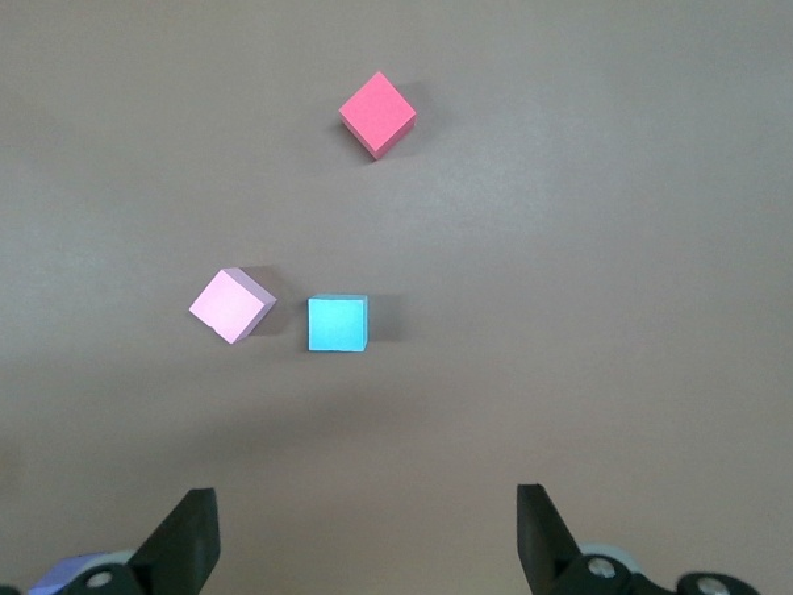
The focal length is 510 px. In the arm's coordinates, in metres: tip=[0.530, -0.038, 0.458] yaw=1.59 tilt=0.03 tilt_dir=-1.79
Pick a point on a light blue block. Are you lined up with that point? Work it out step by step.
Light blue block: pixel (337, 323)
Where the gripper would land: (400, 314)
Gap right in the picture ≈ -0.070 m
Gap up in the picture ≈ -0.002 m
Picture right, in the arm's axes = (cos(yaw), sin(yaw)) = (cos(1.59), sin(1.59)) = (-0.019, 1.000)
Picture up, in the arm's axes = (-sin(yaw), cos(yaw)) = (-1.000, -0.019)
Move = gap right × picture right + gap up × picture up = -0.070 × (-0.019, 1.000) + (-0.002) × (-1.000, -0.019) = (0.003, -0.070) m
Target = tip + move = (0.530, -0.038) + (0.003, -0.070) = (0.533, -0.108) m
Length of the move = √(0.003² + (-0.070)²) = 0.070 m
Lined up (within 0.02 m)? 0.070 ≥ 0.02, so no
